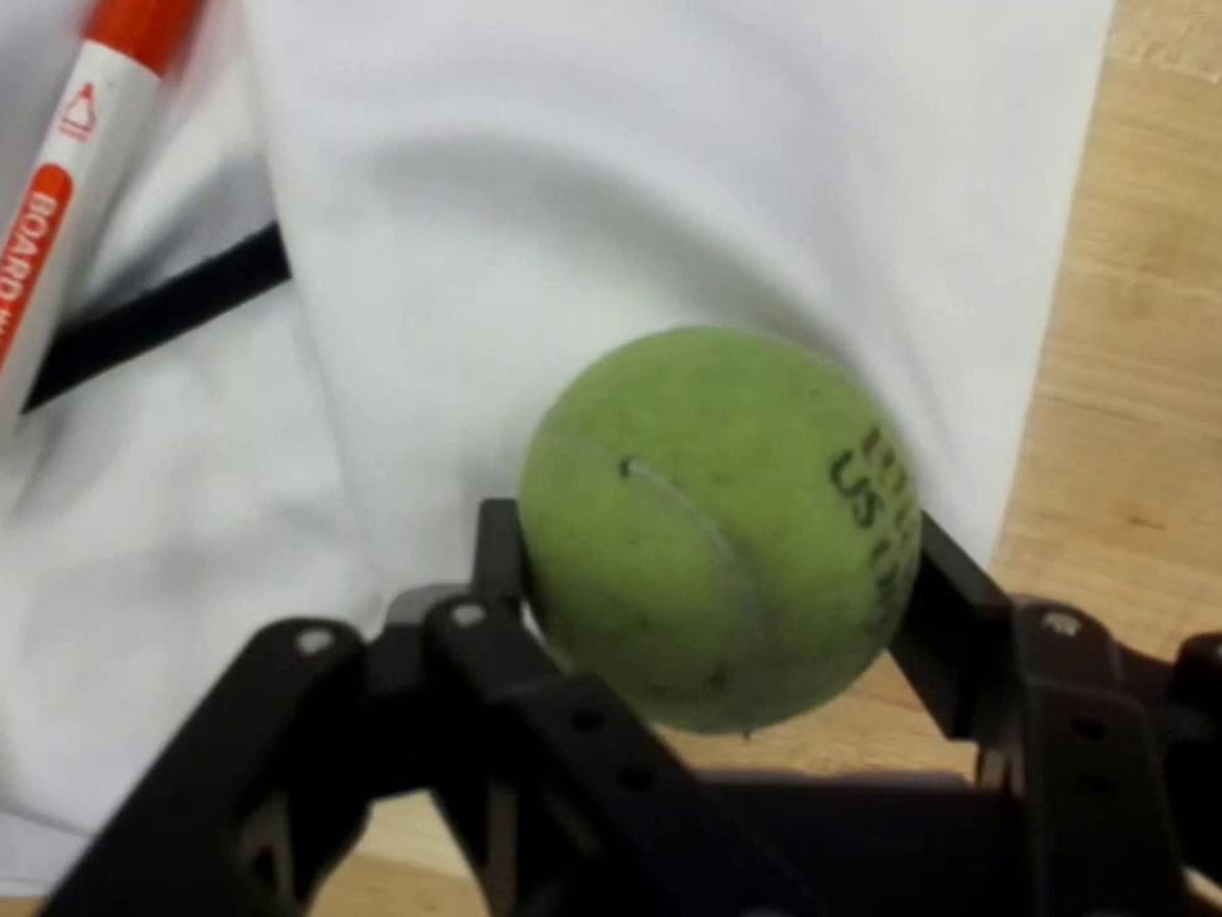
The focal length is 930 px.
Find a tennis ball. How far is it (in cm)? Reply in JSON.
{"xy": [718, 524], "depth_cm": 11.9}
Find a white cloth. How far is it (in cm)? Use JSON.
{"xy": [462, 371], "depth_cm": 19.1}
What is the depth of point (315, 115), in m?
0.186
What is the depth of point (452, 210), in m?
0.188
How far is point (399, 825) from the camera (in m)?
0.253
